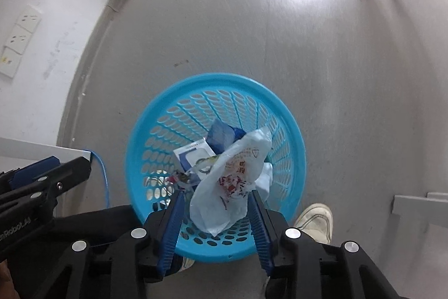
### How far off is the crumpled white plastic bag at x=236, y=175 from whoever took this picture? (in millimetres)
Approximately 318 millimetres.

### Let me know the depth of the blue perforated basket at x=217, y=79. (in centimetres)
That's 28.1 centimetres.

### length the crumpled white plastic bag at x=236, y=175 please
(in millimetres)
I'd guess 161 millimetres.

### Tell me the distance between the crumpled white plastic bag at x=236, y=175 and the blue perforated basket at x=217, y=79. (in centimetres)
15.0 centimetres or so.

